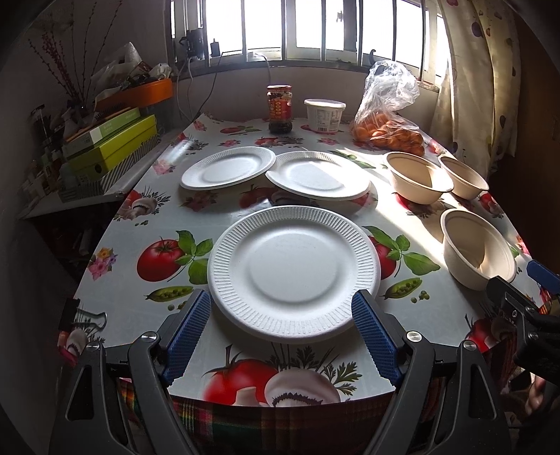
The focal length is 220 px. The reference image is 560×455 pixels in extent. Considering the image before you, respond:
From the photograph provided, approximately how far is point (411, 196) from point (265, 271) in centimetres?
24.9

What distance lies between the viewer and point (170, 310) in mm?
187

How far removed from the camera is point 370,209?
0.978 ft

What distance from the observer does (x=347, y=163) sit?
38.8cm

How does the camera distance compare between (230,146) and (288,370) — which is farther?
(230,146)

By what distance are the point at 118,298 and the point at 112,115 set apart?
1.853ft

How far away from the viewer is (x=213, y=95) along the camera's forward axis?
67.6 centimetres

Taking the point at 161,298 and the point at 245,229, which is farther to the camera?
the point at 245,229

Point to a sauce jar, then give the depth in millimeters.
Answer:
[279,109], 516 millimeters

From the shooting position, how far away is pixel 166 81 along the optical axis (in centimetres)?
55.8

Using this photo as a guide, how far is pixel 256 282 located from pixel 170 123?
31.71 inches

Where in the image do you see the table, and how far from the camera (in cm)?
(139, 224), 28.9 cm

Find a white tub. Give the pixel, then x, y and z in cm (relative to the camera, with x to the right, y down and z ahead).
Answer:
(324, 115), at (12.3, -30.8, 52.9)

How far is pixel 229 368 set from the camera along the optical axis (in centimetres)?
14.7

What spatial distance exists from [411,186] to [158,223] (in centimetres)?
37.7

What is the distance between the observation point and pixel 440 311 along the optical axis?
16.9 centimetres

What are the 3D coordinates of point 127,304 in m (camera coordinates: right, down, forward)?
(-0.171, 0.085, 0.186)

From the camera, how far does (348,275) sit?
0.208 m

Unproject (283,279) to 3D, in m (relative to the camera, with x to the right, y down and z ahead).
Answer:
(0.003, 0.052, 0.213)

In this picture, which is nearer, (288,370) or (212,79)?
(288,370)
